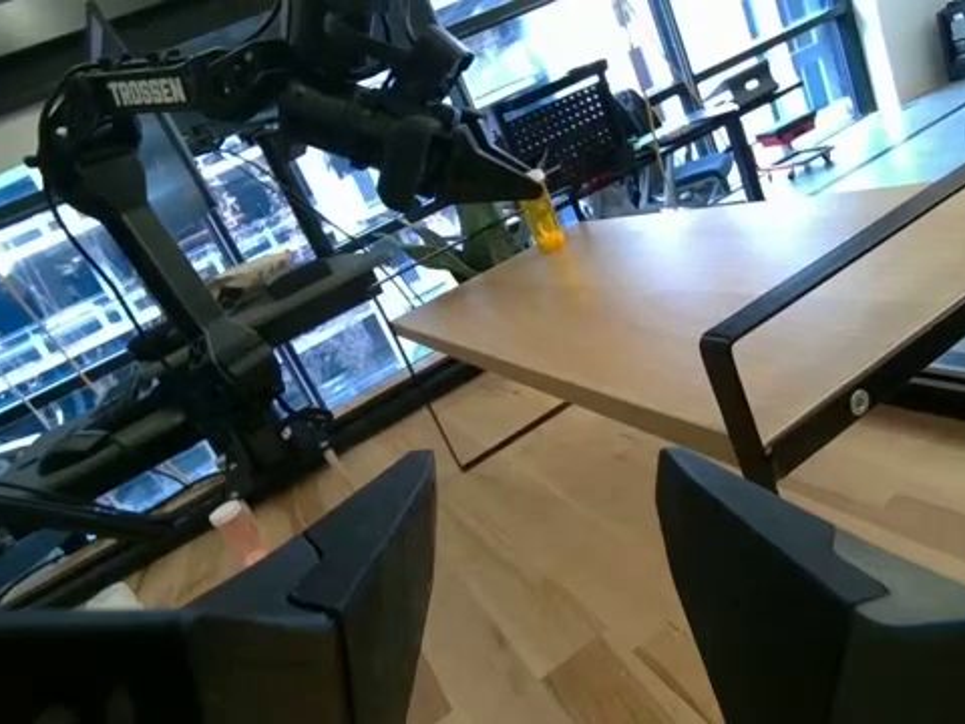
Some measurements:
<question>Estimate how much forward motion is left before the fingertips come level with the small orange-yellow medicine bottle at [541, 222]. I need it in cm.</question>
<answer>The along-axis distance from the fingertips to the small orange-yellow medicine bottle at [541, 222] works out to 42.9 centimetres.</answer>
